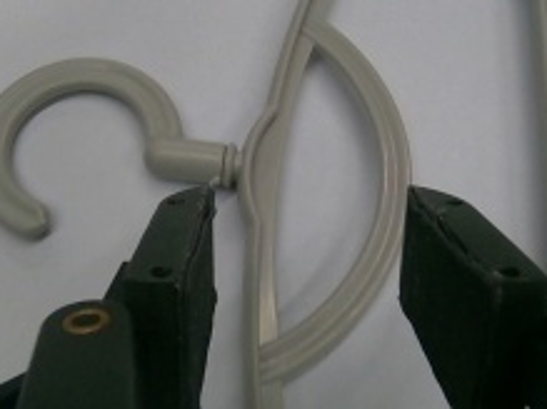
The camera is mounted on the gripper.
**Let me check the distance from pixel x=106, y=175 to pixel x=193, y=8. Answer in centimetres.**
7.2

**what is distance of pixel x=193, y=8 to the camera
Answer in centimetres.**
19.4

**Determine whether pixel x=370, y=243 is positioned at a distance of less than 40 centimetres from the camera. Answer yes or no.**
Yes.

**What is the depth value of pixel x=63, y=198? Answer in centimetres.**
16.1

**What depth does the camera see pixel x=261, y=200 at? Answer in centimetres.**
16.6

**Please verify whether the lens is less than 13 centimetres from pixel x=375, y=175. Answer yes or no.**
No.

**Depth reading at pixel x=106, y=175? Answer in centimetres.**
16.5

